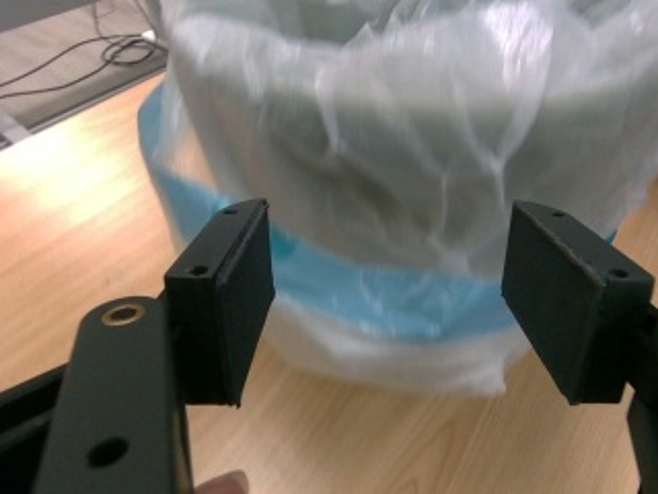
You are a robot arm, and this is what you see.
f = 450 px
Input: Does the gap between the lens and the spot at pixel (515, 385) exceed 60 centimetres?
Output: No
Input: Which one's nearer, the spot at pixel (99, 196) or the spot at pixel (603, 318)?
Output: The spot at pixel (603, 318)
Input: Camera-to-spot at pixel (227, 346) range? In cm, please. Write numbers in words.
Output: Eight centimetres
Input: What's the distance from my viewpoint to the spot at pixel (656, 466)? In cm, please. Write numbers in words.
Output: Six centimetres
Input: Can you estimate how far the spot at pixel (227, 346) is from the spot at pixel (619, 285)? In cm, please. Write numbers in words.
Output: Seven centimetres
Input: The spot at pixel (276, 416) and the spot at pixel (619, 285): which one is nearer to the camera?
Output: The spot at pixel (619, 285)
Input: I'd like to know the distance between the spot at pixel (276, 416) and the spot at pixel (99, 196). In cm, please. Write numbers in words.
Output: Twenty-seven centimetres
Input: What distance is there between the spot at pixel (603, 318) and the spot at pixel (515, 385)? In cm, please. Write numbers in words.
Output: Twenty-two centimetres
